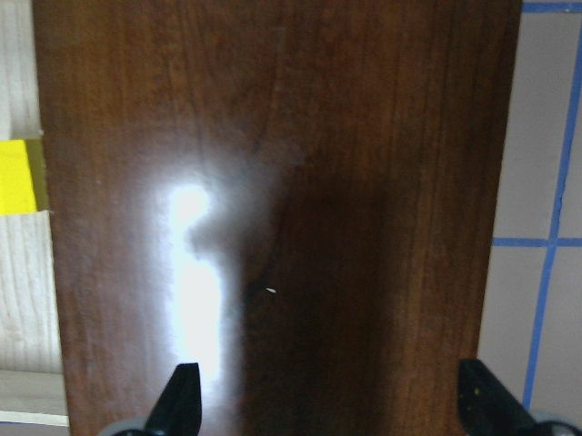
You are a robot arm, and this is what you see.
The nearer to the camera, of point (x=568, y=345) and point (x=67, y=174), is point (x=67, y=174).
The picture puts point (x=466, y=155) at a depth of 23.4 cm.
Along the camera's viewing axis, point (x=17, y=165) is 27.7 cm out.
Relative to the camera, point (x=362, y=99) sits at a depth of 22.9 cm.
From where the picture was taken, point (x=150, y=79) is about 22.7 cm away.
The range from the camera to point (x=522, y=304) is 49.7 cm.
